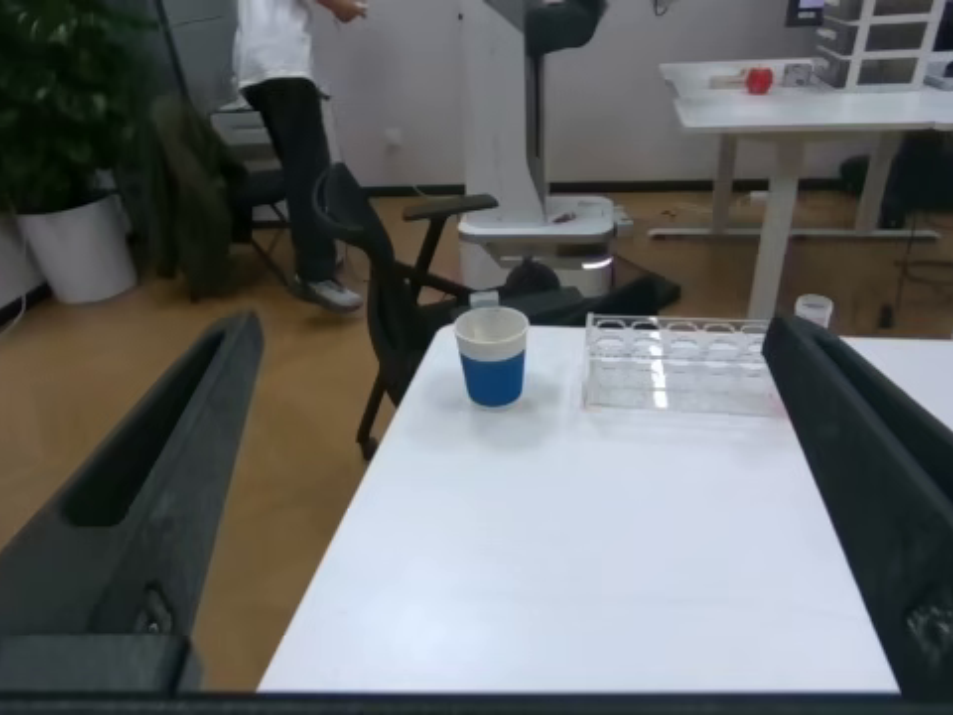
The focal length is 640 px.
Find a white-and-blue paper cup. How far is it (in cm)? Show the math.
Location: (489, 326)
Edges: (492, 308), (492, 406)
Size in pixels = 406 - 308 = 98 px
Physical size: about 10.4 cm
Depth = focal length * physical size / size in pixels = 640 * 10.4 / 98 = 67.9 cm
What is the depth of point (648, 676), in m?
0.42
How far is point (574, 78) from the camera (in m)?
3.23
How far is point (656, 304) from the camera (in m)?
1.01
